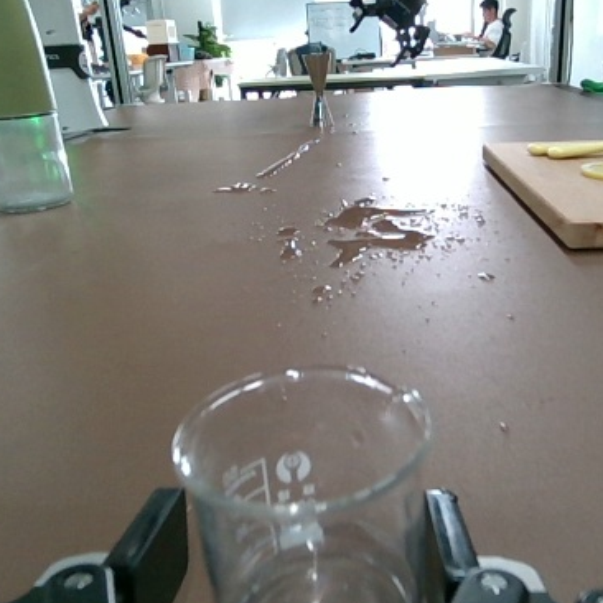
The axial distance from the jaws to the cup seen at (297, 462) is 1.4 centimetres.
